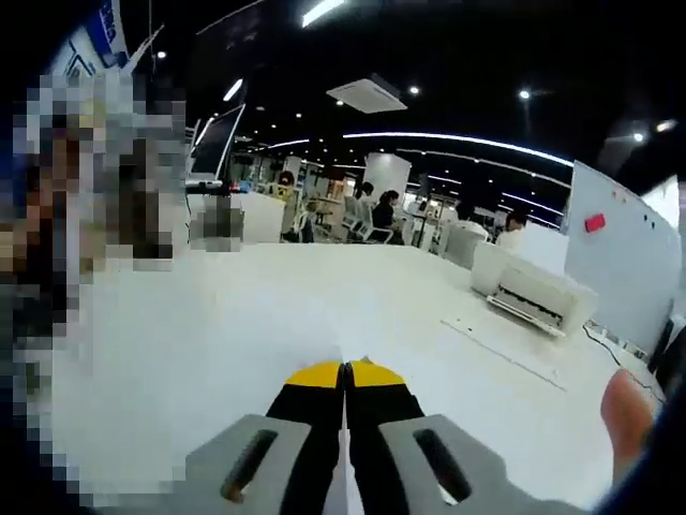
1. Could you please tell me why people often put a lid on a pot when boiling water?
A lid keeps the heat in, so the water boils sooner and less energy is used.
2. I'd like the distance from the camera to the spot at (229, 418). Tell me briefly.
It's about 124 mm away.
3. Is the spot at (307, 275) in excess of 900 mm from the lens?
nope
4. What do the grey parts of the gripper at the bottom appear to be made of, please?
Probably plastic
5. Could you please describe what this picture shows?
A wide-angle view from behind a gripper with yellow-tipped fingers looks across a white surface towards an office where people are sitting, with part of the left side pixelated.
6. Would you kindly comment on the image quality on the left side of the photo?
Part of the left side is heavily pixelated, so the details there are hidden.
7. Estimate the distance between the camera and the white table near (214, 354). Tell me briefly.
Roughly 185 mm from the viewpoint.
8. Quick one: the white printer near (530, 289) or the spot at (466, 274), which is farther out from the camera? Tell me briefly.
The spot at (466, 274) is more distant.
